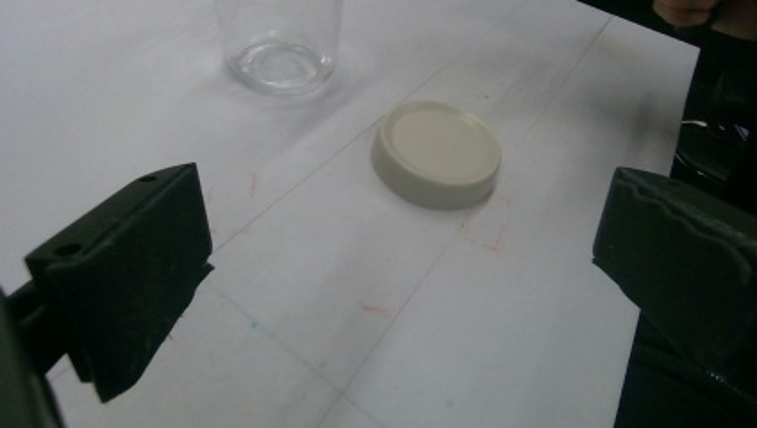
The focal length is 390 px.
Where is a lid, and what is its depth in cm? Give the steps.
Location: (436, 154)
Edge pixels: (374, 135), (495, 175)
Size in the image = √((495 - 374)² + (175 - 135)²) = 127 px
True size ≈ 8.1 cm
Distance from the camera = focal length × true size / size in the image = 390 × 8.1 / 127 = 24.9 cm
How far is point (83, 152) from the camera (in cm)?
22.2
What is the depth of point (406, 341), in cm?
18.6
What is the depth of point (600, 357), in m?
0.20
